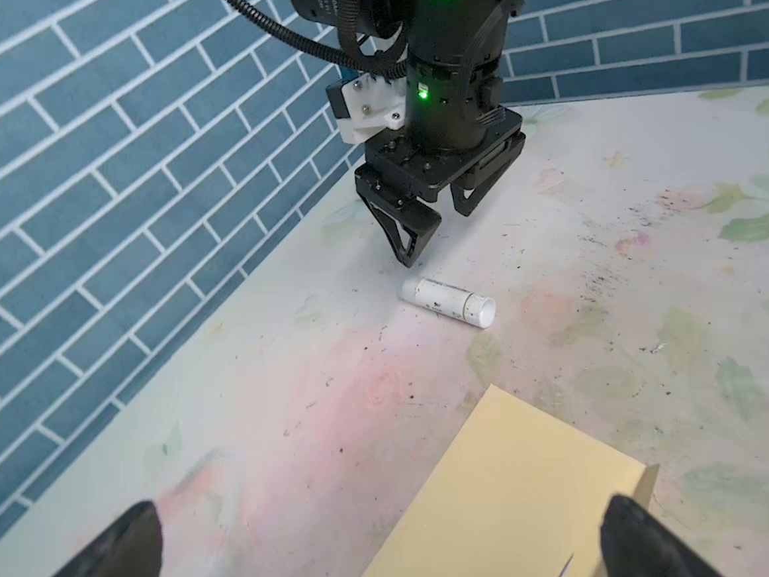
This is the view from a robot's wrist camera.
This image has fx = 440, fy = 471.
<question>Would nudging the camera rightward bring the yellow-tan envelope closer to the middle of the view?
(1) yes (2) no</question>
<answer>1</answer>
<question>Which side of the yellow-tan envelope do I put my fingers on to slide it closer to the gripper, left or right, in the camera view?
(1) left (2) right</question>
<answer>2</answer>
